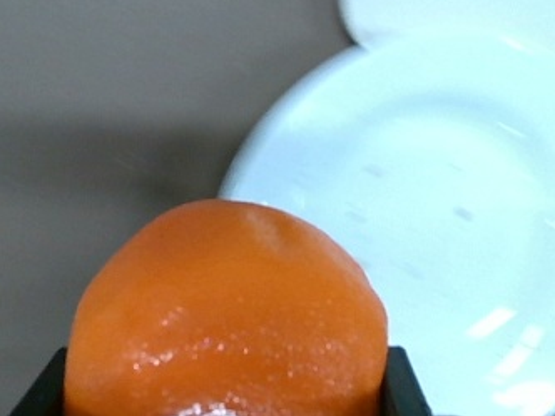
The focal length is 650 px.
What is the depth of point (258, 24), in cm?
29.9
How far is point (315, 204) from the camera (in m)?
0.32
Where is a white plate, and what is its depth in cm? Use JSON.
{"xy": [463, 162], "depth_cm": 33.5}
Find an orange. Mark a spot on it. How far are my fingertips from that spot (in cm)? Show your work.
Where the fingertips would meet: pixel (230, 374), depth: about 16.4 cm
Orange: pixel (229, 339), depth: about 12.4 cm
Forward = object depth - fingertip depth = 12.4 - 16.4 = -4.0 cm
Right of the fingertips: about 0.2 cm
Down from the fingertips: about -2.2 cm
Total distance = sqrt(forward^2 + right^2 + down^2) = sqrt((-4.0)^2 + 0.2^2 + (-2.2)^2) = 4.6 cm
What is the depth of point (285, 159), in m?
0.29
